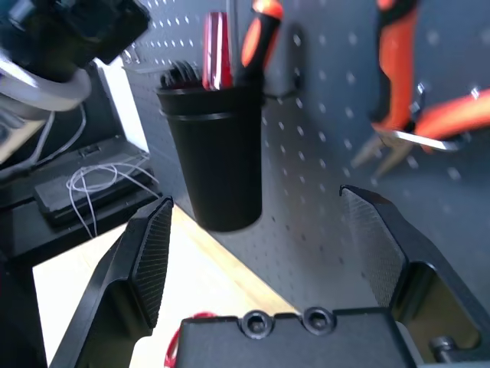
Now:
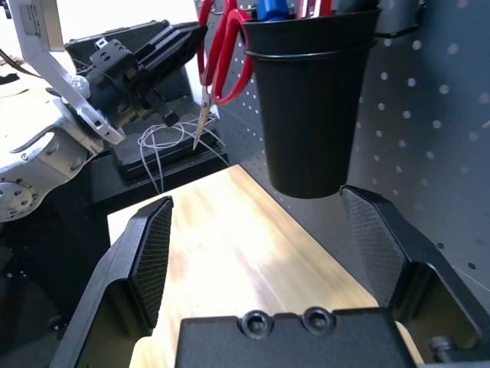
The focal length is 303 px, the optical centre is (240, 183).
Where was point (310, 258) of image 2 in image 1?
[244, 287]
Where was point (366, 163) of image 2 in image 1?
[277, 197]
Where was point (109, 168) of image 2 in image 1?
[33, 216]
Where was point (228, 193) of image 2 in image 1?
hidden
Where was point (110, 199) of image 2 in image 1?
[35, 250]
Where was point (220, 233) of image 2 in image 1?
hidden
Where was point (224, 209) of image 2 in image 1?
hidden
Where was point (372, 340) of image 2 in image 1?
on the gripper
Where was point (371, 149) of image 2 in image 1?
[280, 184]
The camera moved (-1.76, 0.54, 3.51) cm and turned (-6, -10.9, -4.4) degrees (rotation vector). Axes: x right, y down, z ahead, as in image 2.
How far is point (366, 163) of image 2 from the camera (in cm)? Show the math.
Same point in image 1: (277, 197)
Lens distortion: small
Without the rotation = (277, 197) rotated by (6, 10.9, 4.4) degrees = (338, 170)
Disparity in x = 338 - 366 = -28 px
Pixels from centre = 338 - 240 = 98 px
Depth = (focal length · move right - pixels from centre · move ahead) / disparity = (303 · (-1.76) - 98 · 3.51) / (-28) = (-533.28 - 343.98) / (-28) = -877.26 / (-28) = 31.3 cm
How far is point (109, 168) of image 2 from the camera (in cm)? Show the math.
Same point in image 1: (33, 216)
Lens distortion: small
Without the rotation = (33, 216) rotated by (6, 10.9, 4.4) degrees = (109, 170)
Disparity in y = 170 - 168 = 2 px, too small to triangulate
Depth by eye ≈ 93.4 cm
